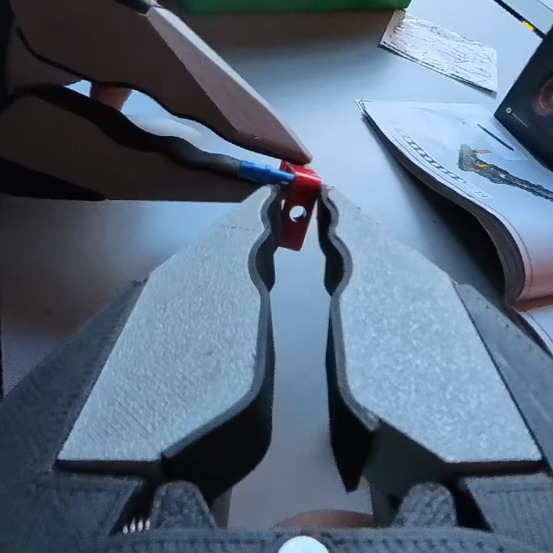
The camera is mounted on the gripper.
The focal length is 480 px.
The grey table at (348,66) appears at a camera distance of 38 centimeters.
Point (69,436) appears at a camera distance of 7 centimeters.
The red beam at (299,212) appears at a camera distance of 15 centimeters.
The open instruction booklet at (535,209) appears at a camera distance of 27 centimeters.
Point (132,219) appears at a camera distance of 23 centimeters.
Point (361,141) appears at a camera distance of 32 centimeters.
